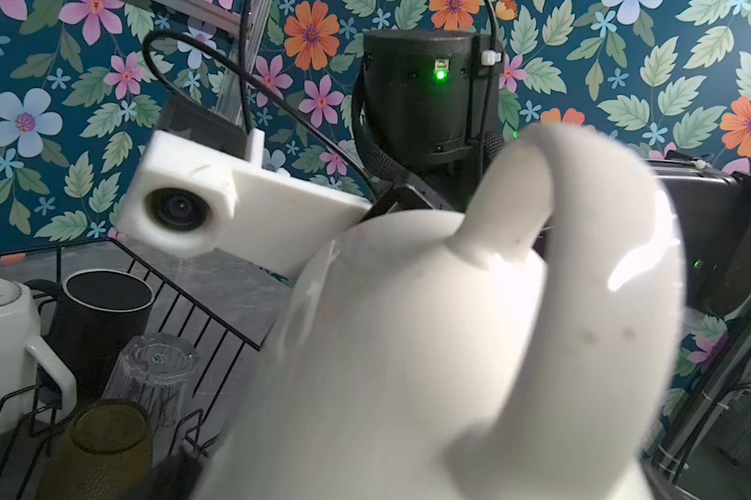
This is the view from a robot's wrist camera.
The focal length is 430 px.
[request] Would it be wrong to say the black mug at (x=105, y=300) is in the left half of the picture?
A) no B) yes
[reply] A)
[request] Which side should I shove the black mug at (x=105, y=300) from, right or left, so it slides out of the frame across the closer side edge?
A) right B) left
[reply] A)
